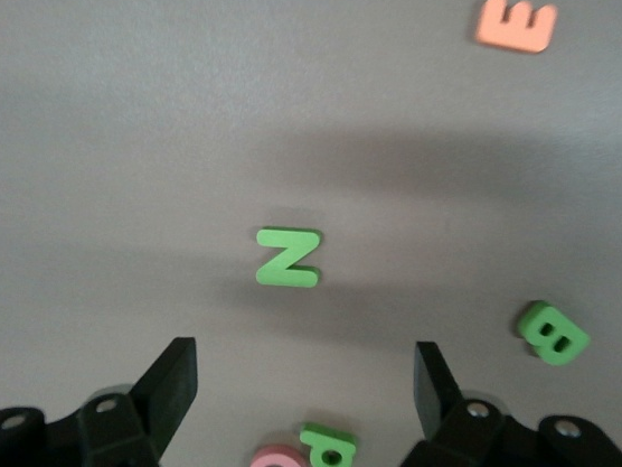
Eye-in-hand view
my fingertips and the small green letter at column 280, row 271: how far apart?
A. 13.5 centimetres B. 6.7 centimetres C. 27.4 centimetres
B.
